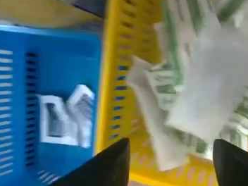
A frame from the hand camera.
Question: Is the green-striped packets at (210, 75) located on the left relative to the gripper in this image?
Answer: No

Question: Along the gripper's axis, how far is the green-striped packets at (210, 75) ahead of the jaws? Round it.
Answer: 1 in in the pointing direction.

